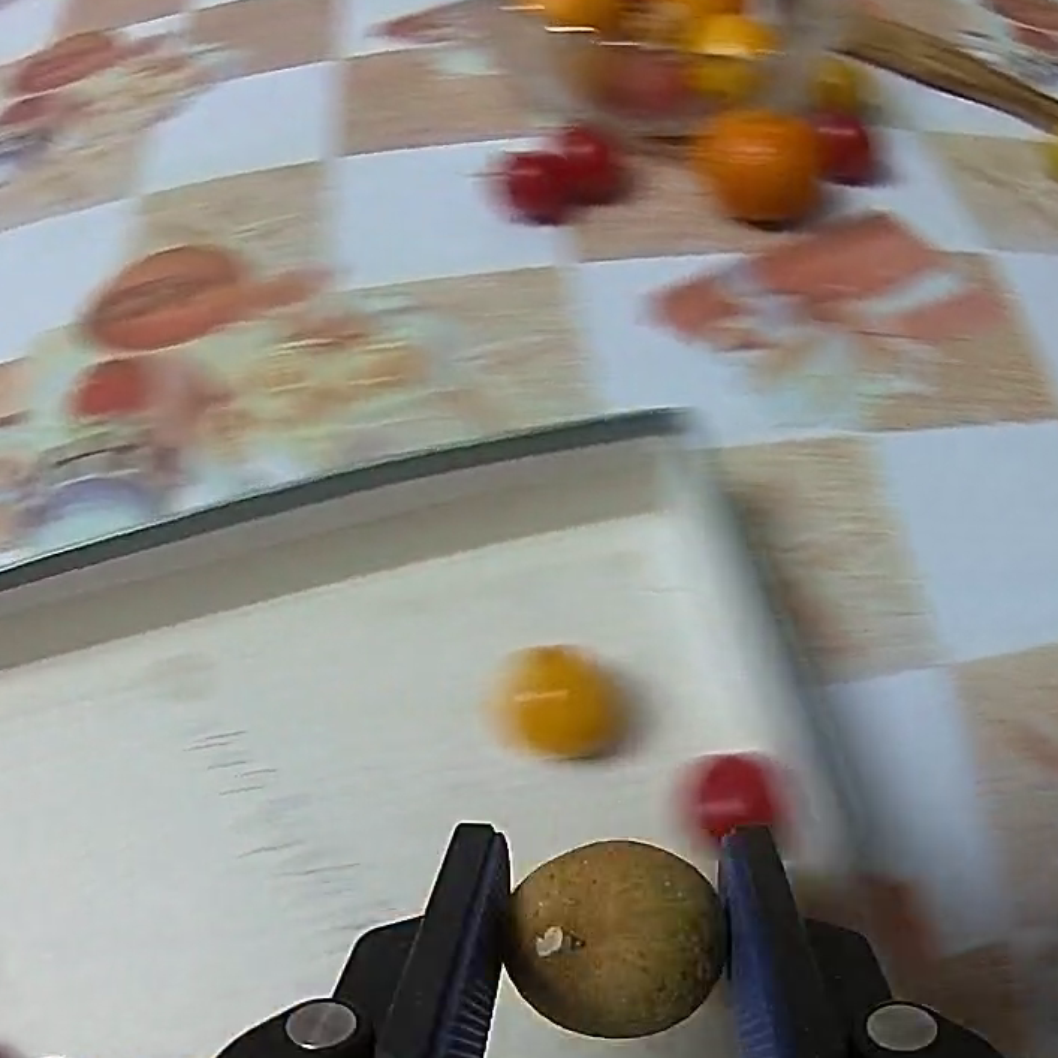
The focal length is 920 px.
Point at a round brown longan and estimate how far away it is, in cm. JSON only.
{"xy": [617, 940], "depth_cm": 10.6}
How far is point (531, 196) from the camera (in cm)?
24.0
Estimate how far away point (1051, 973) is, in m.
0.178
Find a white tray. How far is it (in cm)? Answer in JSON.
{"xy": [247, 671], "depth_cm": 18.9}
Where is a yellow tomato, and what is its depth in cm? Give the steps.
Pixel: (554, 704)
Endpoints: (565, 647), (565, 762)
Apparent size = 762 - 647 = 115 px
Actual size ≈ 2.2 cm
Depth = focal length * actual size / apparent size = 920 * 2.2 / 115 = 17.6 cm
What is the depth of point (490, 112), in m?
0.270
